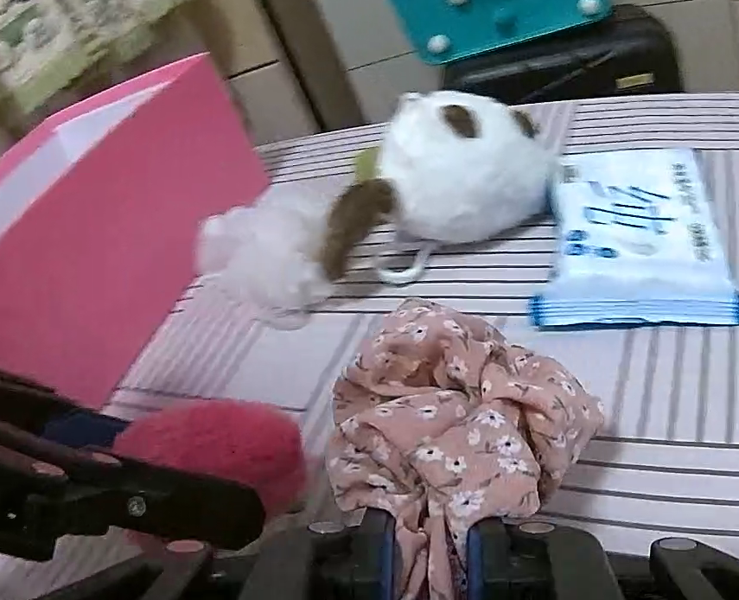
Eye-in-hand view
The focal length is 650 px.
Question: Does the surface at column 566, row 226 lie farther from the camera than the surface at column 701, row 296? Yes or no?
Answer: yes

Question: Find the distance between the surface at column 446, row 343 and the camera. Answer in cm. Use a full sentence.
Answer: The camera sees the surface at column 446, row 343 at a depth of 15.6 centimeters.

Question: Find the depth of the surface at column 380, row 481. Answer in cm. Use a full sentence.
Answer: In camera coordinates, the surface at column 380, row 481 has a depth of 12.8 centimeters.

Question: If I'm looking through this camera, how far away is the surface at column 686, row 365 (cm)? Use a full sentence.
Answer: The z-distance from the camera to the surface at column 686, row 365 is 20.0 centimeters.

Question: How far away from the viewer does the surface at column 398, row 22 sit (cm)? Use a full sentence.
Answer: The picture puts the surface at column 398, row 22 at a depth of 103.0 centimeters.

